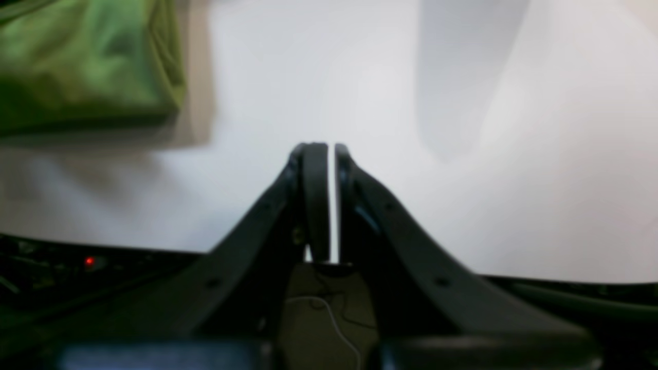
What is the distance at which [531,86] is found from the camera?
0.824 ft

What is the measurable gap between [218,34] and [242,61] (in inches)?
0.98

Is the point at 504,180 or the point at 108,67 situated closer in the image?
the point at 108,67

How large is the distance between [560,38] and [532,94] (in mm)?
76

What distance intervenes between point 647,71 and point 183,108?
0.447m

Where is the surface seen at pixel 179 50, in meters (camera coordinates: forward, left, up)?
(0.187, 0.101, 0.090)

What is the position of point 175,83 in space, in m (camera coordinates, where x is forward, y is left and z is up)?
(0.180, 0.099, 0.065)

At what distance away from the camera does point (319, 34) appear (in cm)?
21.2

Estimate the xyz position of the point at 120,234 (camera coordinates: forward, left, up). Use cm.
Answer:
(16.8, 12.6, -2.9)

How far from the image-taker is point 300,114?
0.662ft

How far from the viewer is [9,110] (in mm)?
158

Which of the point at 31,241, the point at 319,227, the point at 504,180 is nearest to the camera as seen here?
the point at 319,227

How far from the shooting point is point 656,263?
9.94 inches

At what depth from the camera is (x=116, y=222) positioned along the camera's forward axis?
0.554 feet

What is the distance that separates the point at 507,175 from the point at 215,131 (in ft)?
0.750

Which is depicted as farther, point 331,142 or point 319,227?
point 331,142

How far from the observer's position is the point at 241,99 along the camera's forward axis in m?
0.194

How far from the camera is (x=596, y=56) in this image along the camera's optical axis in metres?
0.275

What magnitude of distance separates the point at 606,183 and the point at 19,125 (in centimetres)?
44.5

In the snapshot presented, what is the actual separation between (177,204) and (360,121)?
13.8 cm

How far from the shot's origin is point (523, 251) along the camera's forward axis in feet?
0.739

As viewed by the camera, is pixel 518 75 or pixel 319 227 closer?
pixel 319 227

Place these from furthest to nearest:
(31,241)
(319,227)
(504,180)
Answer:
1. (504,180)
2. (31,241)
3. (319,227)
